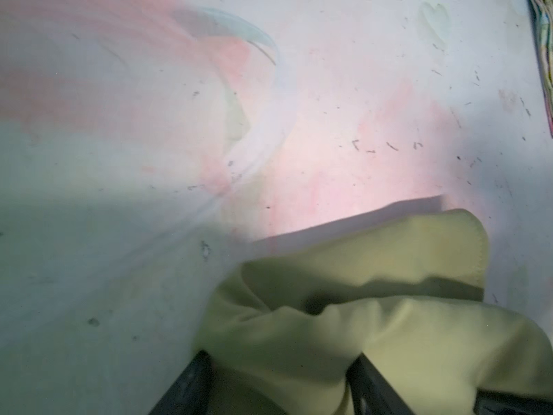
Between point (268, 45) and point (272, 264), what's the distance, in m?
About 0.112 m, straight-line.
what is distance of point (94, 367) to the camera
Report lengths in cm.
The depth is 8.3 cm.
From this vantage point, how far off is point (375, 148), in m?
Maybe 0.152 m.
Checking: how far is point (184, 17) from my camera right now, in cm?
Close to 11.8 cm.
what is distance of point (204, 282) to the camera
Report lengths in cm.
Depth: 10.2 cm.
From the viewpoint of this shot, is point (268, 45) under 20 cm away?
Yes.
